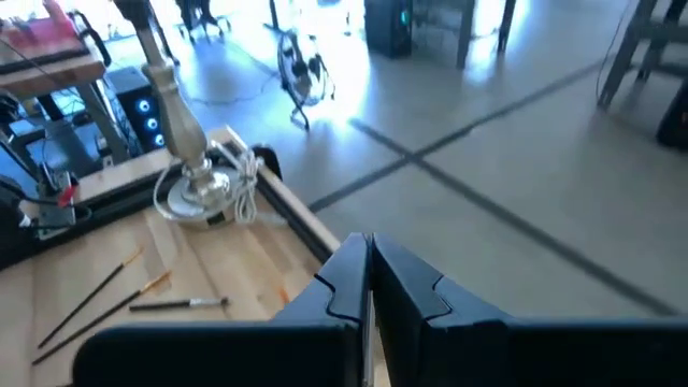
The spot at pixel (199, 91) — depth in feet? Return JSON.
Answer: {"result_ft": 9.8}
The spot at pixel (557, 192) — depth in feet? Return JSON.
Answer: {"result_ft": 5.6}
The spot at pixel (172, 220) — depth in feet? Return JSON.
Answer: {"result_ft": 1.9}
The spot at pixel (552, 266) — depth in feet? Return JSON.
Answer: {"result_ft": 4.6}
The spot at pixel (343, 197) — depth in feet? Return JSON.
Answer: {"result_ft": 6.0}
